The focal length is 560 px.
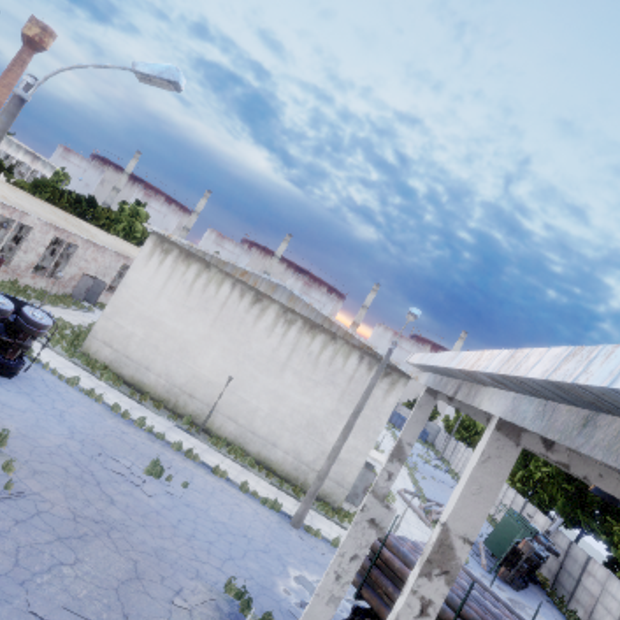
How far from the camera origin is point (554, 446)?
6523 millimetres

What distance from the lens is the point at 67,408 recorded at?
2323 centimetres

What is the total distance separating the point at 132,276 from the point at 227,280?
5336 millimetres

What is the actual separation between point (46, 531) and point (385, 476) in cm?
851

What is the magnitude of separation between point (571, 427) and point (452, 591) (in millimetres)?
12576

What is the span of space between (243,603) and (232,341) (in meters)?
16.3

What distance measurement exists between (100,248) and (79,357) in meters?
19.5

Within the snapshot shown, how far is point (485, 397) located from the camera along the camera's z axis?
6707mm

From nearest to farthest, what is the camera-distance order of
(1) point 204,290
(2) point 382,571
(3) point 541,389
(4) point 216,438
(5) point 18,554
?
(3) point 541,389, (5) point 18,554, (2) point 382,571, (4) point 216,438, (1) point 204,290

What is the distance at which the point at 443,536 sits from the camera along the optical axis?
21.5 feet

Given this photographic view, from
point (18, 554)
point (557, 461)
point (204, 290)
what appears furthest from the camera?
point (204, 290)

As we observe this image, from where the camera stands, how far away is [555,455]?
21.4ft

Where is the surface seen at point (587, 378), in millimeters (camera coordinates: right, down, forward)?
(1489, 362, 2982)

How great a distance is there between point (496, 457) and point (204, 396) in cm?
2551

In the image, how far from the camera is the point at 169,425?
1114 inches

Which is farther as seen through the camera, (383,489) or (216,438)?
(216,438)

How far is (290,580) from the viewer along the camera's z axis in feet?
63.5

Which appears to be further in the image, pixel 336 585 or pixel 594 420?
pixel 336 585

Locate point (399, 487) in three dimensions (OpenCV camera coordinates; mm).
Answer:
(7359, 14288, 46388)

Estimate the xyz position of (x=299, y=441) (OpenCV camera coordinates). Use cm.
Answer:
(-49, 685, 3009)

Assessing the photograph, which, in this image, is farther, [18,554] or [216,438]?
[216,438]

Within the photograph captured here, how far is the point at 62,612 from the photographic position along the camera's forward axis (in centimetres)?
1214

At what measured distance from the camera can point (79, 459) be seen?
1943cm
